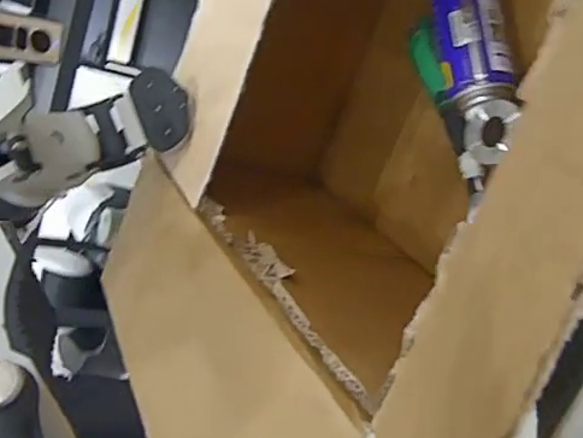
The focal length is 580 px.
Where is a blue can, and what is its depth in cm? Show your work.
Pixel: (470, 12)
Edges: (436, 40), (506, 29)
Apparent size = √((506 - 436)² + (40 - 29)²) = 71 px
Physical size ≈ 4.6 cm
Depth = focal length · physical size / apparent size = 580 · 4.6 / 71 = 37.6 cm
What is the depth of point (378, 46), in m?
0.498
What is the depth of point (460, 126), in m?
0.371
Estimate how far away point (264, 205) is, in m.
0.437
